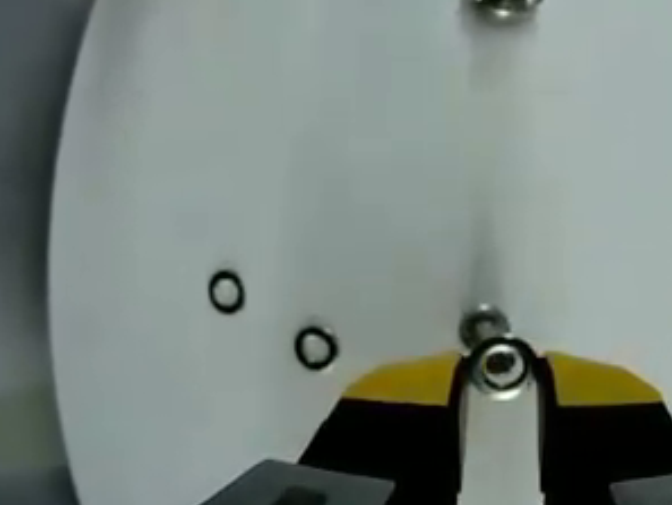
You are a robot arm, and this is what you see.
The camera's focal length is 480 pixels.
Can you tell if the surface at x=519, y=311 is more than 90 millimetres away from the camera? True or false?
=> true
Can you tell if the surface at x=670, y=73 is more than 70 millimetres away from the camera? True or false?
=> true
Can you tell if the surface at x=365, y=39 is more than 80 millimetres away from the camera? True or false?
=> true
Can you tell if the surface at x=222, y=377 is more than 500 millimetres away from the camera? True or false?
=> false
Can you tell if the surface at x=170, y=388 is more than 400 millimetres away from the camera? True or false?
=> false
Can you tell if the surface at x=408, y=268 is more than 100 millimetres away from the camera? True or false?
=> true
